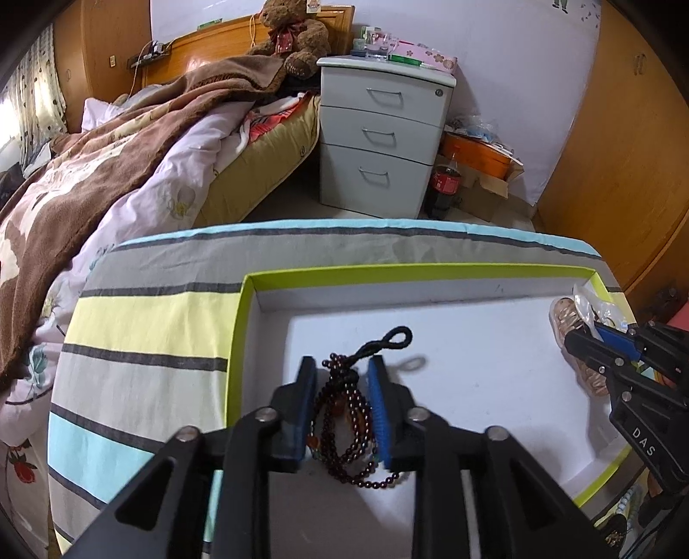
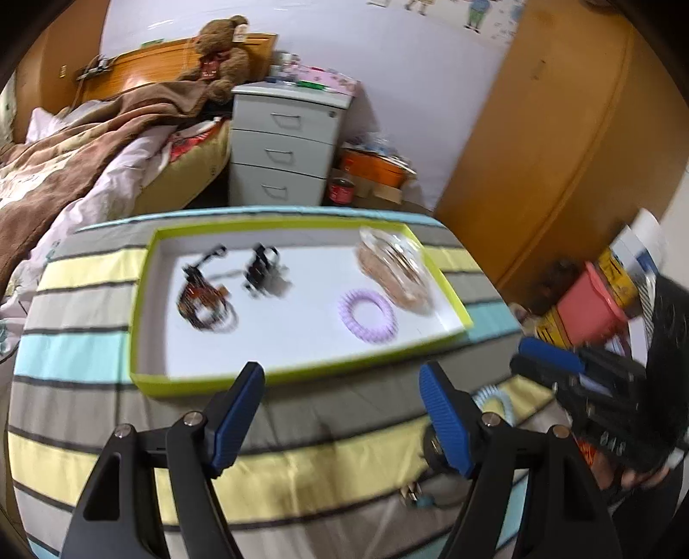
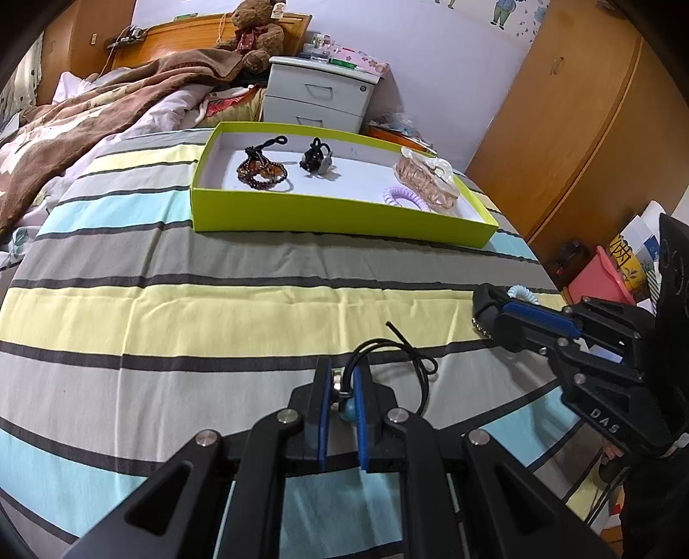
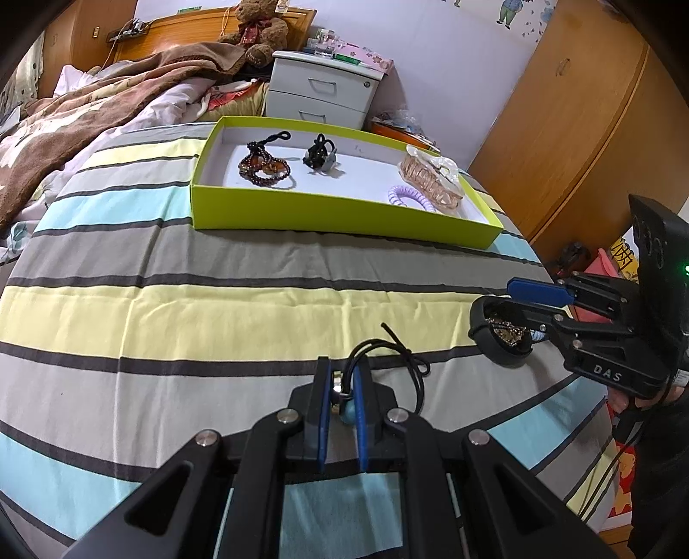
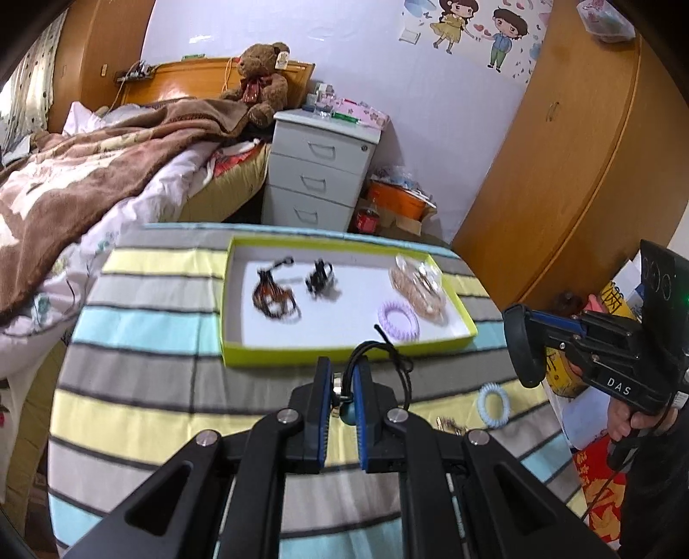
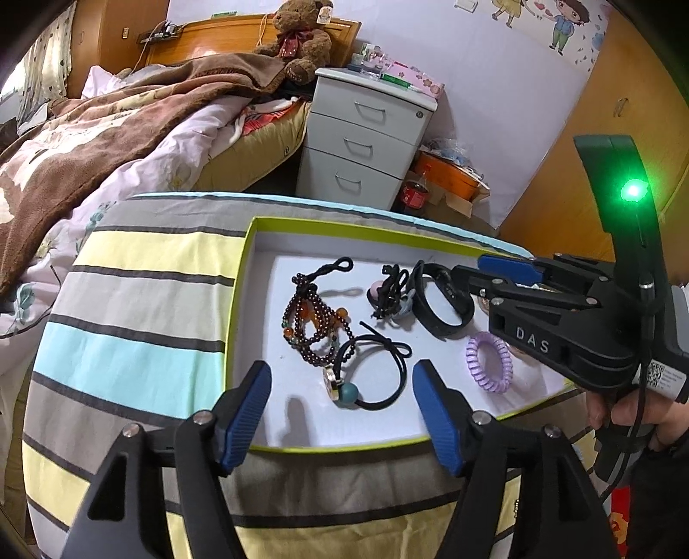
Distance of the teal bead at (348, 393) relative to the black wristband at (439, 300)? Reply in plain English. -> About 4.8 inches.
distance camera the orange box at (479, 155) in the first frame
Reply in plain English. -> 32.5 inches from the camera.
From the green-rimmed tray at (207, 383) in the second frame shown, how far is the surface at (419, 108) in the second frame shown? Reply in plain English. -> That's roughly 55.0 inches.
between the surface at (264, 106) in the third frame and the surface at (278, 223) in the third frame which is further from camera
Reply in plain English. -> It would be the surface at (264, 106) in the third frame.
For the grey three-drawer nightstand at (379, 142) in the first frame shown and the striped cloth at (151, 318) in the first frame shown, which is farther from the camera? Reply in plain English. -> The grey three-drawer nightstand is farther.
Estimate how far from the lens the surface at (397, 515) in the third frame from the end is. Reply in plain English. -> About 3.6 inches from the camera.
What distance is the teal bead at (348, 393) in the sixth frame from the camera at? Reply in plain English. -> I'd say 5.5 inches.
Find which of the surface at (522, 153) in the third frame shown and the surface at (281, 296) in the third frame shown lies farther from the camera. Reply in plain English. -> My answer is the surface at (522, 153) in the third frame shown.
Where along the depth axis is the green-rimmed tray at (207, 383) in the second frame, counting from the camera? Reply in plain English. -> Depth: 5.5 inches.
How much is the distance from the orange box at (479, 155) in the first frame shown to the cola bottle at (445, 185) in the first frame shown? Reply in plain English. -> Close to 8.4 inches.
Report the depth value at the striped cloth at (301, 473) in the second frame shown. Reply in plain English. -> 5.6 inches or so.
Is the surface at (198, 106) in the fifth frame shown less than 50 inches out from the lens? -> Yes.
